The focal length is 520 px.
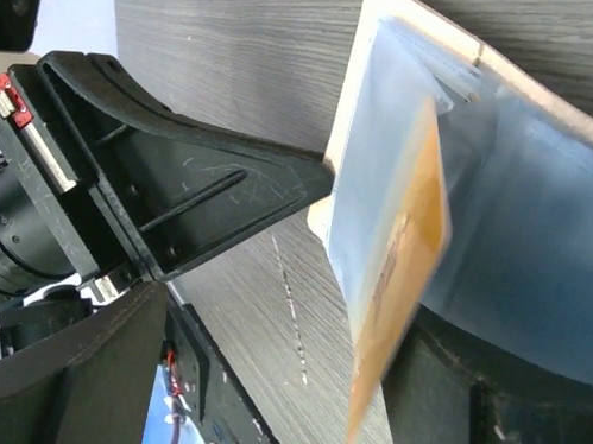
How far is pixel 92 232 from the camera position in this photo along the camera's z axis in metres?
0.200

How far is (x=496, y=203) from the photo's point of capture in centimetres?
13.0

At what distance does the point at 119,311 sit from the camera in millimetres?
112

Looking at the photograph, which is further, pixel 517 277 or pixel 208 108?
pixel 208 108

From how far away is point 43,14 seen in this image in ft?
1.949

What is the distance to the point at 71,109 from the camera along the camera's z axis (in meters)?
0.195

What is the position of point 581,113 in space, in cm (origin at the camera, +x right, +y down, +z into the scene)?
(6.3, -2.4, 11.7)

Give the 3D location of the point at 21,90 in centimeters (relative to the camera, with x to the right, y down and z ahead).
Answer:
(-10.1, -4.8, 18.5)

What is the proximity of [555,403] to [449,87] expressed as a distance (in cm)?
9.1

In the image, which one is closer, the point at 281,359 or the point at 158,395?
the point at 281,359

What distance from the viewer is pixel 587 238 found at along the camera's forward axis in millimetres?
112

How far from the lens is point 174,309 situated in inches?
18.56

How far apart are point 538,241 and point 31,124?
0.175 metres

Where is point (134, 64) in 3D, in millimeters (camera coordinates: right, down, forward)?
(-163, -159, 513)

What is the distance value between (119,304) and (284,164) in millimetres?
99

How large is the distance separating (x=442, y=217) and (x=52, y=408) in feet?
0.230

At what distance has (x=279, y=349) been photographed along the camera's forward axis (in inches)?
11.36

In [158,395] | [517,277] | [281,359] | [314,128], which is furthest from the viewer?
[158,395]

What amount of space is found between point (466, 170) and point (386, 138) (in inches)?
1.07

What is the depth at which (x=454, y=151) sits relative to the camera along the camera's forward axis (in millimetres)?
129

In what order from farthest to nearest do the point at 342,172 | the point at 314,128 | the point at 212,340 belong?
the point at 212,340
the point at 314,128
the point at 342,172

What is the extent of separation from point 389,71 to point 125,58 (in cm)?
46.7
